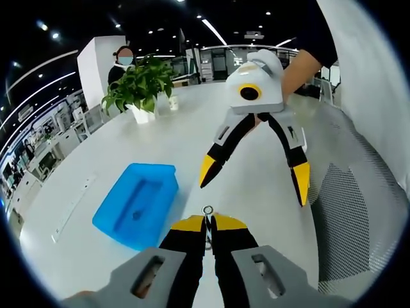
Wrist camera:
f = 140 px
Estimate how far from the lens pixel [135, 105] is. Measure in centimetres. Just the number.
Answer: 50.6
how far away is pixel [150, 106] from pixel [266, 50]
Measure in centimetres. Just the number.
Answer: 53.4
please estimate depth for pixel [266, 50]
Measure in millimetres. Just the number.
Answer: 125
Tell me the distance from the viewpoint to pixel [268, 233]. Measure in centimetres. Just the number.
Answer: 16.9
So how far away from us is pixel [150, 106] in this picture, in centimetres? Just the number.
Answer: 53.6
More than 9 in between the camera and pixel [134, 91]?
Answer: Yep.
